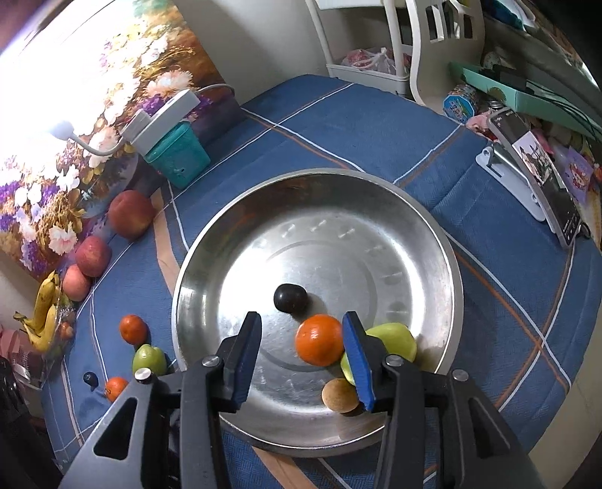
Is the teal box at (178, 157) or the dark fruit at (291, 299) longer in real life?
a: the teal box b: the dark fruit
a
The dark fruit at (291, 299) doesn't move, so does the teal box at (178, 157) have to travel farther from the camera or closer to the camera to get to it?
a: farther b: closer
b
To get to the teal box at (178, 157), must the dark fruit at (291, 299) move right or left in the picture?
a: left b: right
a
